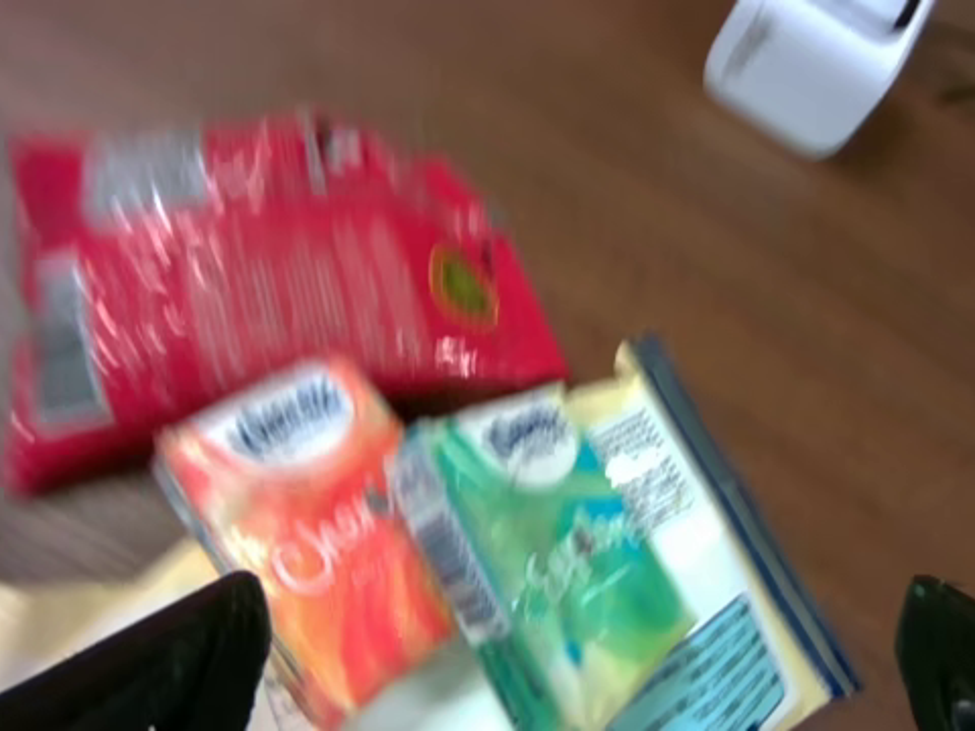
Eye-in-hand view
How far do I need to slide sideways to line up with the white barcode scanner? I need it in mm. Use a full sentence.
For the fingers to line up with the white barcode scanner, the hand should shift 112 millimeters to the right.
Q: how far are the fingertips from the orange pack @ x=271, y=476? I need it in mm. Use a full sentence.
The separation between the fingertips and the orange pack measures 89 millimeters.
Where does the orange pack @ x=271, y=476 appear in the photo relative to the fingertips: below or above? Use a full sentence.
The orange pack @ x=271, y=476 appears above the fingertips in the photo.
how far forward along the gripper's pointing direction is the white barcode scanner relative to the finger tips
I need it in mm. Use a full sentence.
Looking down the gripper's axis, the fingertips are behind the white barcode scanner by 296 millimeters.
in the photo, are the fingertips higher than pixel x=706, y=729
Yes.
